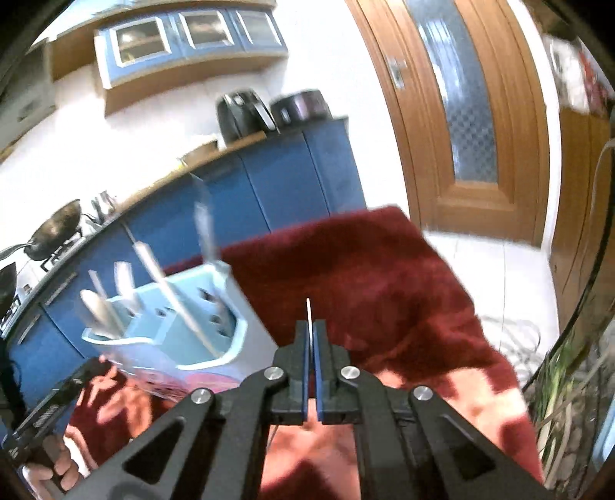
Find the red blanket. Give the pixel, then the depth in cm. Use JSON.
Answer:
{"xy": [384, 277], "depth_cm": 24.1}

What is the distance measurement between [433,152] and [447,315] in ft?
3.90

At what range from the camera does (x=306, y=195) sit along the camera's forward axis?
1070 mm

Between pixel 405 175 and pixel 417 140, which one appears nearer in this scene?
pixel 417 140

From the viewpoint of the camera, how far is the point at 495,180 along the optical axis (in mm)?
880

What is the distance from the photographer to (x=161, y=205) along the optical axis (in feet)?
1.97

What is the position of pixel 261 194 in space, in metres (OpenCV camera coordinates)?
(-0.182, -0.285, 0.882)

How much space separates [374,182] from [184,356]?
1440 mm

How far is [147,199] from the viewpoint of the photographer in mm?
561

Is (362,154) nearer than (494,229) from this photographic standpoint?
No

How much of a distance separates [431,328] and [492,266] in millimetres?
1108

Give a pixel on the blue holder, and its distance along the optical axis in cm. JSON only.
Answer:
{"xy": [200, 330], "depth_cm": 19.0}

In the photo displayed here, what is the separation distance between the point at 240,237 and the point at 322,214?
1.602ft

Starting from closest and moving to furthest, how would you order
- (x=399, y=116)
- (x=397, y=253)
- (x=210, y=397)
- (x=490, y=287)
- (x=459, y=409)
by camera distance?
1. (x=210, y=397)
2. (x=459, y=409)
3. (x=397, y=253)
4. (x=490, y=287)
5. (x=399, y=116)

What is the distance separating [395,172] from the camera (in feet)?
4.08

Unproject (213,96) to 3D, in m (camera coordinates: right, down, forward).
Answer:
(-0.565, -1.015, 1.052)

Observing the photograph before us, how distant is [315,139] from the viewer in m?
1.05

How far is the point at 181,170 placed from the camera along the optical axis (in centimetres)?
60.5

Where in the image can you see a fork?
(309, 314)

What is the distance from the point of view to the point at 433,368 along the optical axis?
153 millimetres
